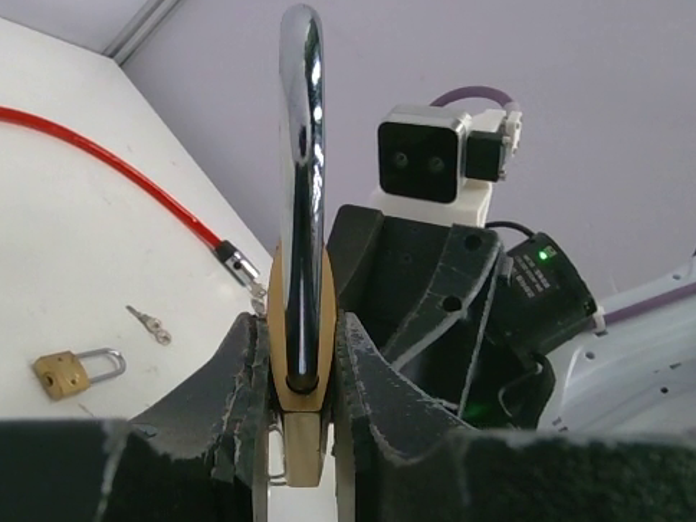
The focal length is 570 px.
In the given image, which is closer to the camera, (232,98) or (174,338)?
(174,338)

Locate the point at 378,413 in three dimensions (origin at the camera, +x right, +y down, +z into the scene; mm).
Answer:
(4, 22, 83)

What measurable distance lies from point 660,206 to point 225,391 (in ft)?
2.611

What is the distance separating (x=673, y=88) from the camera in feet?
2.423

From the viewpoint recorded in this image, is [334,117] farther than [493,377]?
Yes

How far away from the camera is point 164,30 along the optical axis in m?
0.875

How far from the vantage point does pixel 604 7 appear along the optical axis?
746 millimetres

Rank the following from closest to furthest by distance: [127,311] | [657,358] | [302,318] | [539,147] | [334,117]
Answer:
[302,318] → [657,358] → [127,311] → [539,147] → [334,117]

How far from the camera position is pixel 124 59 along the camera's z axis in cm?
87.8

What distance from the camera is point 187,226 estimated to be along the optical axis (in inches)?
26.45

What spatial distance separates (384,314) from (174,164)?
1.975 ft

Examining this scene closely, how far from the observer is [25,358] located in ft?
1.148

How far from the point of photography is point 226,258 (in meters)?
0.679

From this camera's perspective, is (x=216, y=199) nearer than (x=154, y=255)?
No

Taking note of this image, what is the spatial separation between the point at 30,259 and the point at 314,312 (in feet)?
1.274

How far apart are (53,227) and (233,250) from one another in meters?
0.247

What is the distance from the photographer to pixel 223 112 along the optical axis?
86.9 centimetres

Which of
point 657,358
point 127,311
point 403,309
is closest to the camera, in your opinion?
point 403,309

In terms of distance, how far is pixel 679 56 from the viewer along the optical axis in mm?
734

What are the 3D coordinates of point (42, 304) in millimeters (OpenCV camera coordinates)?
(-222, 31, 393)

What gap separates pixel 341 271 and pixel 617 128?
648mm

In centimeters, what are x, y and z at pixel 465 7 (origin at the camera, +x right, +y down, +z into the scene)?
(16.0, -34.7, 78.1)

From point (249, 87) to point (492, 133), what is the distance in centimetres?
66.0
